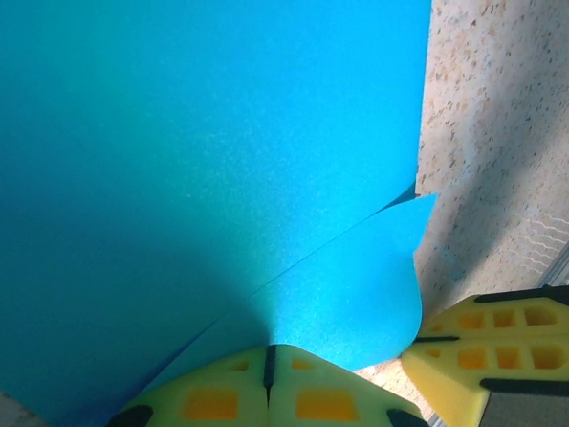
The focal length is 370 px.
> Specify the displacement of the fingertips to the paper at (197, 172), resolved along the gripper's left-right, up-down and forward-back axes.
12 millimetres to the left, then 53 millimetres up, then 9 millimetres back.
